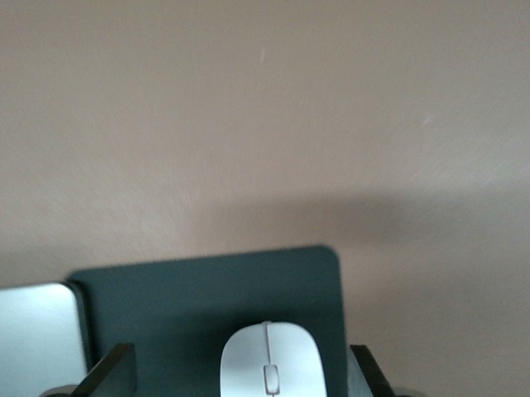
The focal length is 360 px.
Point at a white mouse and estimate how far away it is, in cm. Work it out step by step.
Pixel: (273, 388)
Edge pixels: (221, 385), (324, 385)
Size in the image = 324 - 221 = 103 px
Real size: about 5.8 cm
Depth = focal length * real size / size in the image = 360 * 5.8 / 103 = 20.3 cm
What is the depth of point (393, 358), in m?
0.219
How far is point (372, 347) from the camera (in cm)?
21.9
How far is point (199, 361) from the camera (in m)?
0.214
